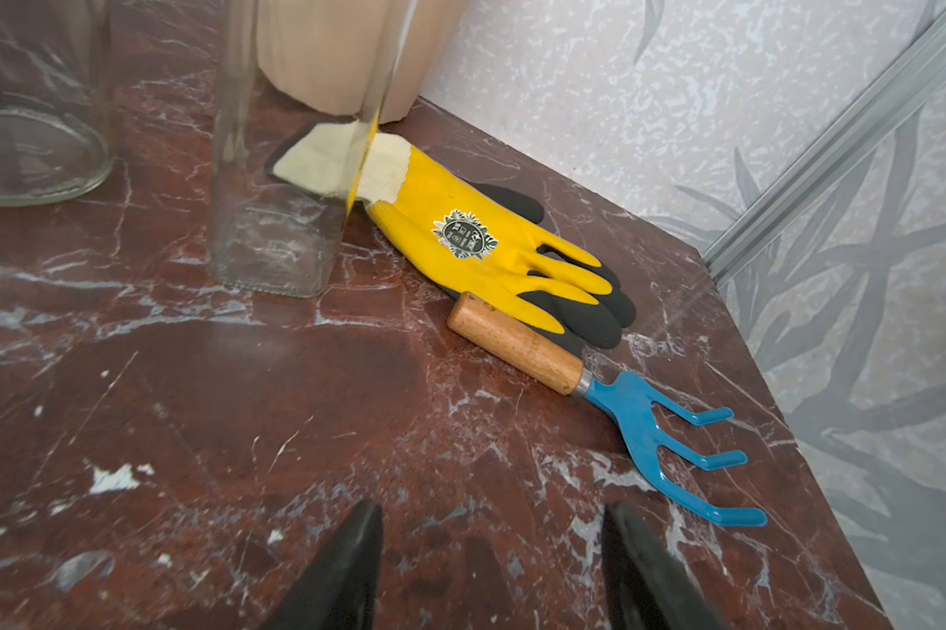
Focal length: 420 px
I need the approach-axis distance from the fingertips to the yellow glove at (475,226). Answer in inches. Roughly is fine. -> 8
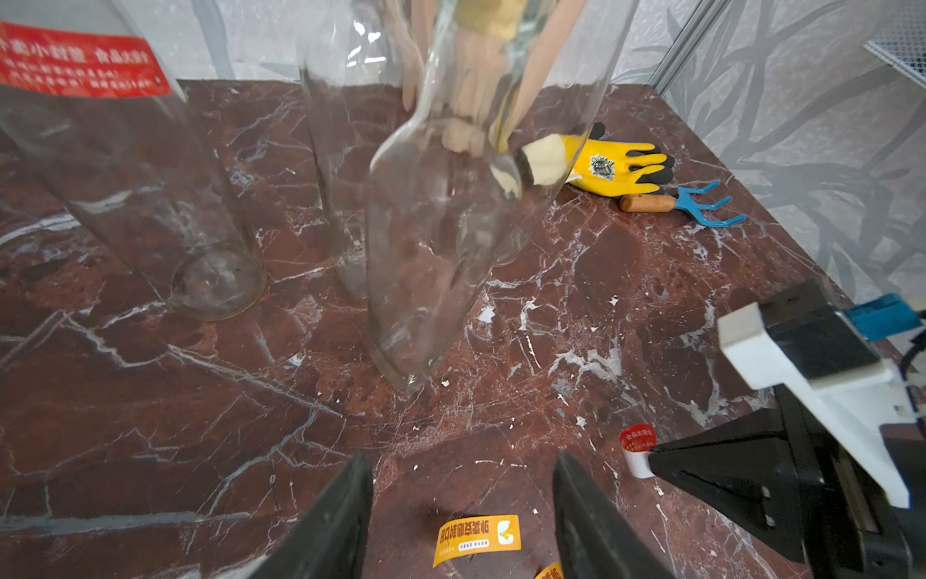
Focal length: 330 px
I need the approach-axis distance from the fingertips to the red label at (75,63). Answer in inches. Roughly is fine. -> 3
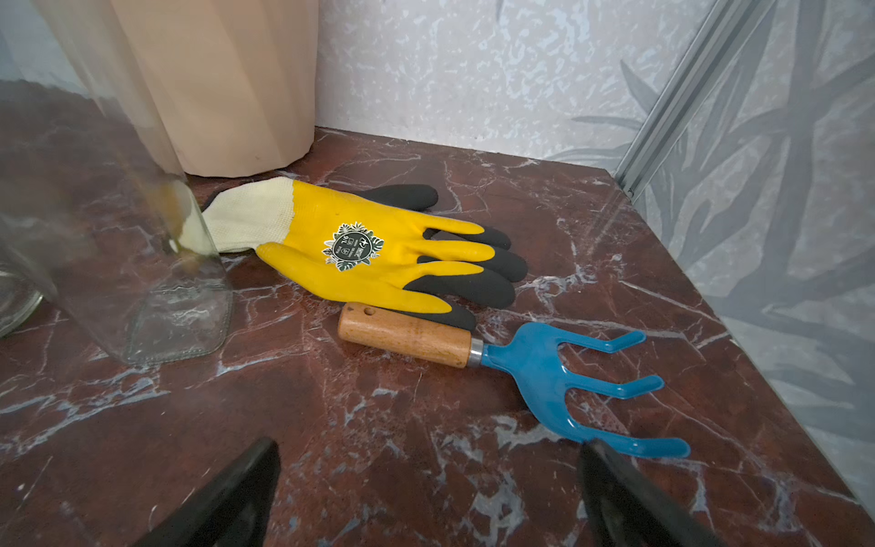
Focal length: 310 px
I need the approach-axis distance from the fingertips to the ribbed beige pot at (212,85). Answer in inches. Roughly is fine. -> 8
